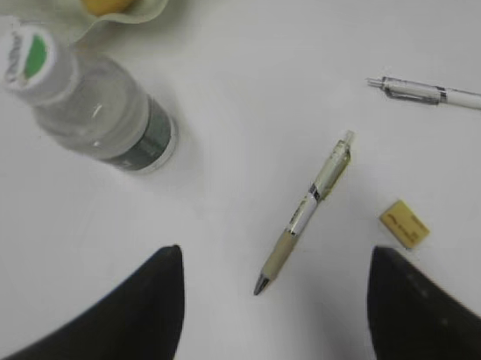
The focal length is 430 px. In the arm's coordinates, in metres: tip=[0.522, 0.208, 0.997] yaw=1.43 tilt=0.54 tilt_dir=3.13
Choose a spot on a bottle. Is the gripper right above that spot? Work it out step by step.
Bottle: pixel (87, 102)
Where the gripper would land: (291, 253)
Gap right in the picture ≈ -0.111 m
Gap up in the picture ≈ 0.086 m
Picture right, in the arm's axes = (cos(yaw), sin(yaw)) = (cos(1.43), sin(1.43)) = (0.140, 0.990)
Picture up, in the arm's axes = (-sin(yaw), cos(yaw)) = (-0.990, 0.140)
Move = gap right × picture right + gap up × picture up = -0.111 × (0.140, 0.990) + 0.086 × (-0.990, 0.140) = (-0.101, -0.098) m
New position = tip + move = (0.522, 0.208) + (-0.101, -0.098) = (0.421, 0.110) m
Length of the move = √((-0.101)² + (-0.098)²) = 0.141 m
Lined up (within 0.02 m)? 0.141 ≥ 0.02, so no
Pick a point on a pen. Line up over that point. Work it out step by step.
Pen: pixel (334, 166)
Where the gripper would land: (291, 253)
Gap right in the picture ≈ 0.034 m
Gap up in the picture ≈ 0.068 m
Picture right, in the arm's axes = (cos(yaw), sin(yaw)) = (cos(1.43), sin(1.43)) = (0.140, 0.990)
Picture up, in the arm's axes = (-sin(yaw), cos(yaw)) = (-0.990, 0.140)
Move = gap right × picture right + gap up × picture up = 0.034 × (0.140, 0.990) + 0.068 × (-0.990, 0.140) = (-0.063, 0.043) m
New position = tip + move = (0.522, 0.208) + (-0.063, 0.043) = (0.459, 0.251) m
Length of the move = √((-0.063)² + 0.043²) = 0.076 m
Lined up to begin with (within 0.02 m)? 0.076 ≥ 0.02, so no
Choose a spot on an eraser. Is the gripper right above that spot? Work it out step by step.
Eraser: pixel (400, 221)
Where the gripper would land: (291, 253)
Gap right in the picture ≈ 0.083 m
Gap up in the picture ≈ 0.026 m
Picture right, in the arm's axes = (cos(yaw), sin(yaw)) = (cos(1.43), sin(1.43)) = (0.140, 0.990)
Picture up, in the arm's axes = (-sin(yaw), cos(yaw)) = (-0.990, 0.140)
Move = gap right × picture right + gap up × picture up = 0.083 × (0.140, 0.990) + 0.026 × (-0.990, 0.140) = (-0.014, 0.086) m
New position = tip + move = (0.522, 0.208) + (-0.014, 0.086) = (0.508, 0.294) m
Length of the move = √((-0.014)² + 0.086²) = 0.087 m
Lined up (within 0.02 m)? 0.087 ≥ 0.02, so no
